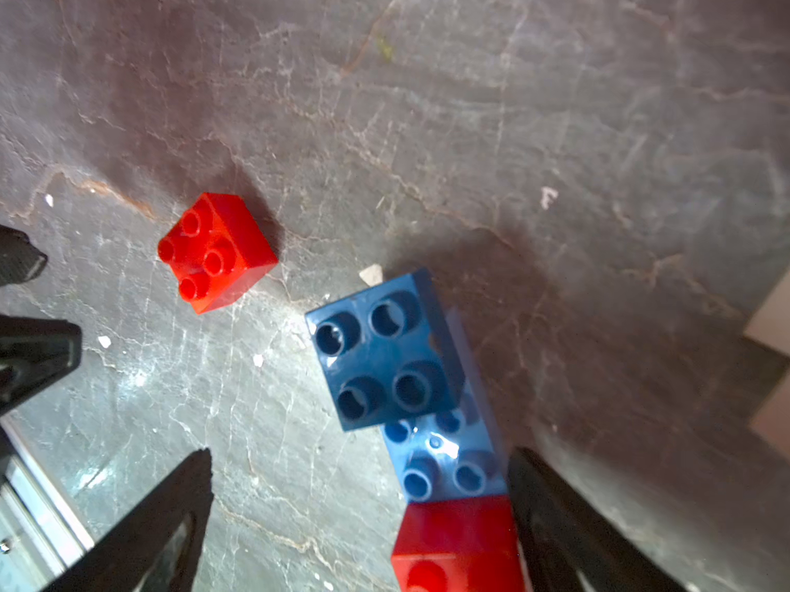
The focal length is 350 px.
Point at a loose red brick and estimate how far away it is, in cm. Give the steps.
Location: (216, 252)
Edge pixels: (174, 275), (257, 224)
Apparent span = √((257 - 174)² + (275 - 224)²) = 97 px
Physical span ≈ 3.5 cm
Distance = focal length × physical span / apparent span = 350 × 3.5 / 97 = 12.6 cm
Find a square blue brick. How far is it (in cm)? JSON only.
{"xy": [380, 353], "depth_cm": 8.5}
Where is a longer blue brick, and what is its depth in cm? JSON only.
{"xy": [448, 457], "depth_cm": 9.8}
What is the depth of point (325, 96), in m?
0.124
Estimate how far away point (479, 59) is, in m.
0.104
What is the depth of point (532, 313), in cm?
10.7
